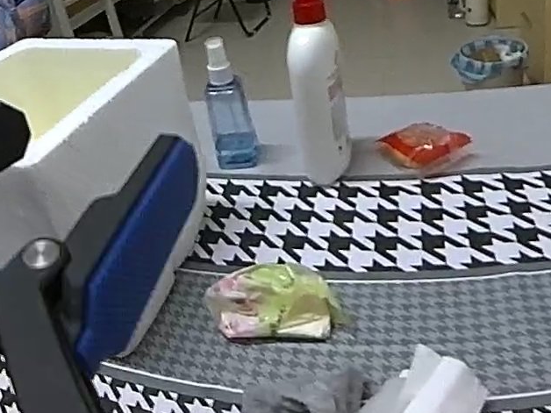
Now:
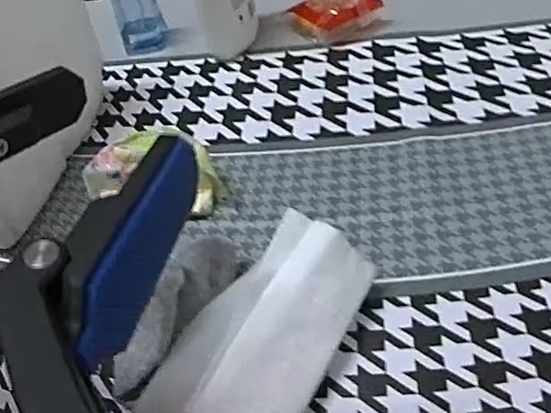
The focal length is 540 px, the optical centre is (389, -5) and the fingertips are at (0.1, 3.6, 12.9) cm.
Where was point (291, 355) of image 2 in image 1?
out of view
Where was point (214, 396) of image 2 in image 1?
out of view
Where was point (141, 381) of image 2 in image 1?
out of view
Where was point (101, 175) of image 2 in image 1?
[224, 300]
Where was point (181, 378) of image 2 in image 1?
out of view
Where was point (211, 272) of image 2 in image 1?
[348, 395]
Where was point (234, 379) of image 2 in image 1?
out of view
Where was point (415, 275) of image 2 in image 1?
[515, 393]
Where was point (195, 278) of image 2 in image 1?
[339, 403]
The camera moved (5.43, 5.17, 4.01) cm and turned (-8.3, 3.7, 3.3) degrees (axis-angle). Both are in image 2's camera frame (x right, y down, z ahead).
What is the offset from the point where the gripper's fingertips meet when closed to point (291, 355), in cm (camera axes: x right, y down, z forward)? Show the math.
In image 1: out of view, so can't triangulate
Estimated depth ≈ 17.2 cm
Right of the camera ≈ -3.8 cm
Down from the camera ≈ 13.9 cm
Offset = (right, down, depth) - fingertips = (-3.8, 13.9, 17.2) - (0.1, 3.6, 12.9) = (-3.9, 10.3, 4.3) cm
Between the fingers? no
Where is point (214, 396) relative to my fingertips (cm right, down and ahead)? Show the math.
In image 1: out of view, so can't triangulate
Estimated depth ≈ 14.8 cm
Right of the camera ≈ -6.4 cm
Down from the camera ≈ 14.6 cm
Offset = (right, down, depth) - fingertips = (-6.4, 14.6, 14.8) - (0.1, 3.6, 12.9) = (-6.5, 11.0, 1.9) cm
Between the fingers? no
